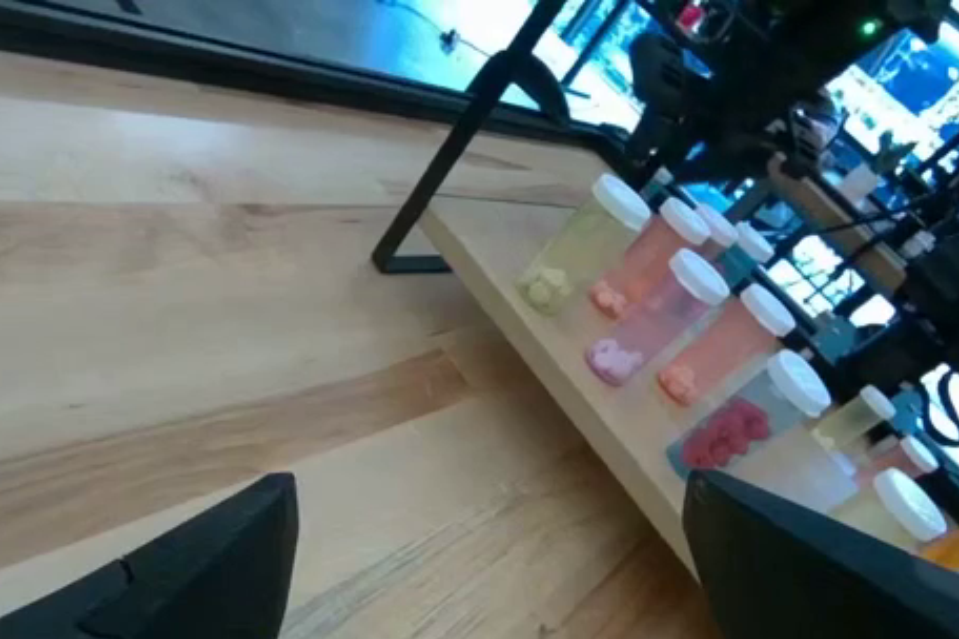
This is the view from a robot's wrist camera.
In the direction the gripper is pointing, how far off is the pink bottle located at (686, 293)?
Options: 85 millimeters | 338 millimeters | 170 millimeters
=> 170 millimeters
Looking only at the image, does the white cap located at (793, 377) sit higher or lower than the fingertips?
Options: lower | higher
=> higher
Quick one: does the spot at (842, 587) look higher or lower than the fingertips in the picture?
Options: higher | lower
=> lower
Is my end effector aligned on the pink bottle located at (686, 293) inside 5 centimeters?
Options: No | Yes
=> No
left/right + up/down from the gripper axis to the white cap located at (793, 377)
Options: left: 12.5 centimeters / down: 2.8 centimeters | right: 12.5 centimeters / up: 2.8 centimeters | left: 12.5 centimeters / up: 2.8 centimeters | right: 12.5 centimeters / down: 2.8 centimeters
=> right: 12.5 centimeters / down: 2.8 centimeters
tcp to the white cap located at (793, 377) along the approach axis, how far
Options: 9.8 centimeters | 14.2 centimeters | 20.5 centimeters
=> 14.2 centimeters
